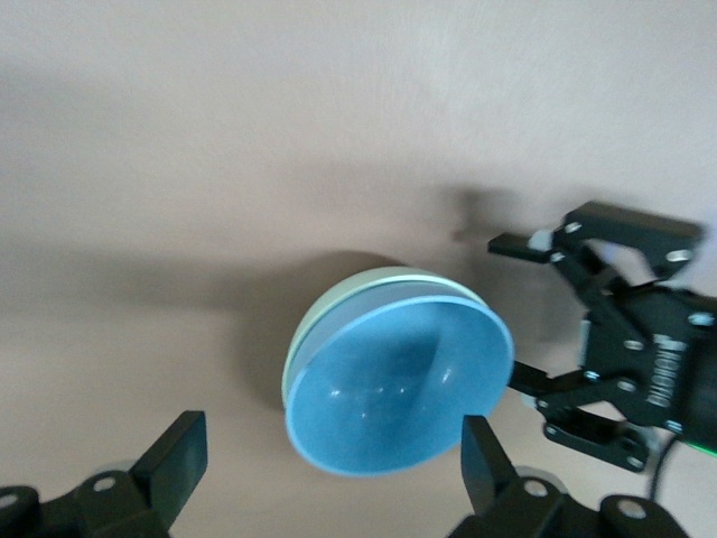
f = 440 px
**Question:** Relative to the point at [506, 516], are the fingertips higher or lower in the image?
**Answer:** Higher.

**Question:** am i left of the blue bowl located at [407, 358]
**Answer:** yep

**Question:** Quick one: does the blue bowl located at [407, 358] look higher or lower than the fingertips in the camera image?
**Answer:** Higher.

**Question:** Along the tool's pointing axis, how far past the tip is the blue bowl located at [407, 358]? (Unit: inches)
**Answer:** 5.4 in.

